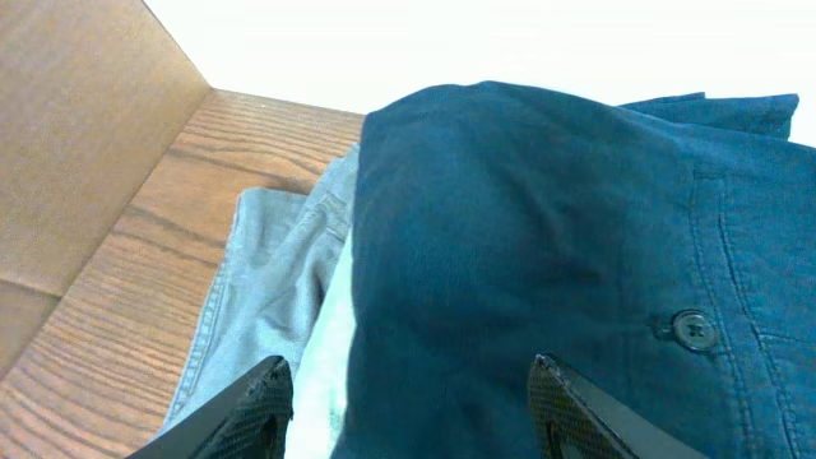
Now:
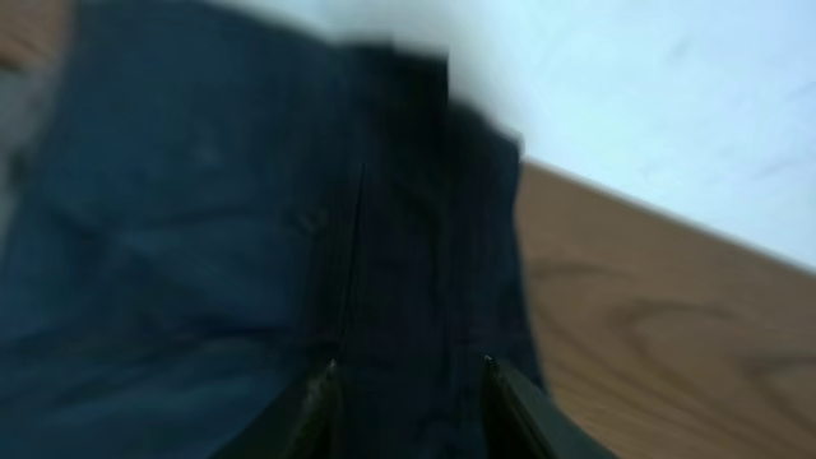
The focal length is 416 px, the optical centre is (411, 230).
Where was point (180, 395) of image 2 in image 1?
out of view
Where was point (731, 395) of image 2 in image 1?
out of view
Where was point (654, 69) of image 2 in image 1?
out of view
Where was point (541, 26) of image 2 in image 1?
out of view
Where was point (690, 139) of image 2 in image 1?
out of view
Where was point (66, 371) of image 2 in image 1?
out of view
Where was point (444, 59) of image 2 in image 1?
[794, 104]
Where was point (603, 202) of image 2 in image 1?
out of view
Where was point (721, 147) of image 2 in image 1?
out of view
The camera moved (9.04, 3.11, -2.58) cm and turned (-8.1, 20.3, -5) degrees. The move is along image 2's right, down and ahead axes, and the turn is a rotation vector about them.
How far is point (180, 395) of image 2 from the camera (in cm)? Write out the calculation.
Match in image 1: out of view, so can't triangulate
Depth by eye ~ 21.5 cm
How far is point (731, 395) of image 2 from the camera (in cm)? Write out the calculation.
Match in image 1: out of view, so can't triangulate
Depth by eye ~ 30.5 cm
